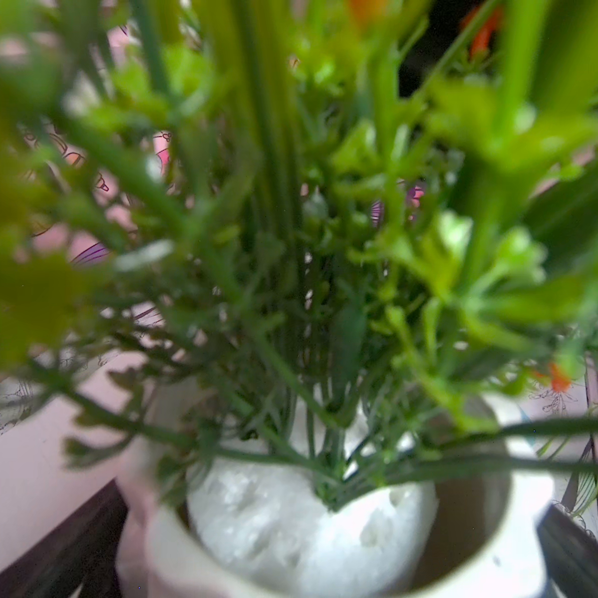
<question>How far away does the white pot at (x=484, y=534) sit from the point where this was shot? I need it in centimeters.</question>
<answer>Approx. 6.9 cm</answer>
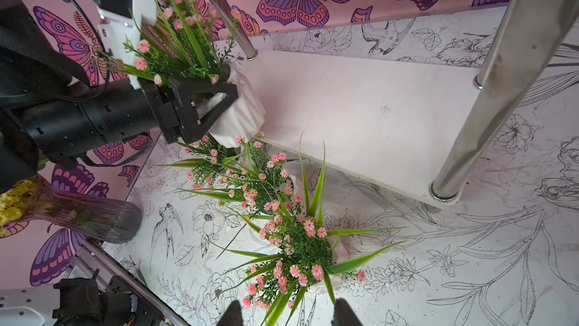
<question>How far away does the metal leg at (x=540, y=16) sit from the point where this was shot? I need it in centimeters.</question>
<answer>Approx. 10.3 cm</answer>
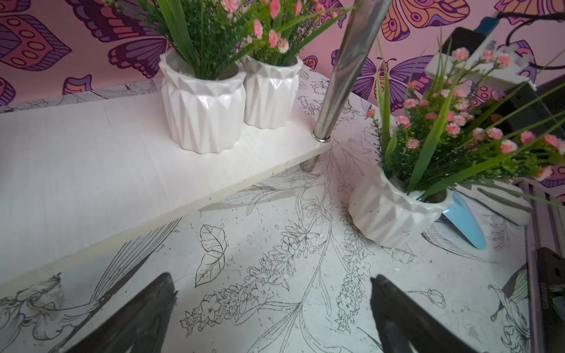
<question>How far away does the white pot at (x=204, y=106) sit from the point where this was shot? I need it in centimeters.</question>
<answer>Approx. 19.3 cm</answer>
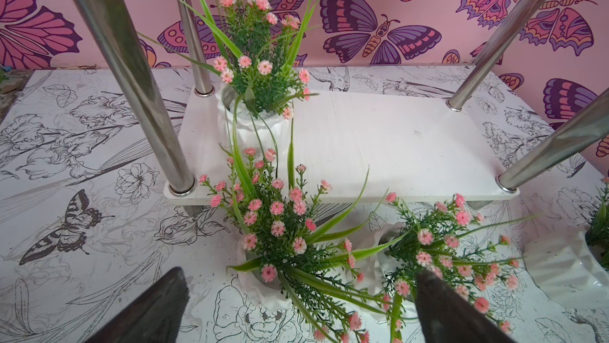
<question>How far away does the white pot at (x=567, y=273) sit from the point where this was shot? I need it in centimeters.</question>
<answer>Approx. 29.9 cm</answer>
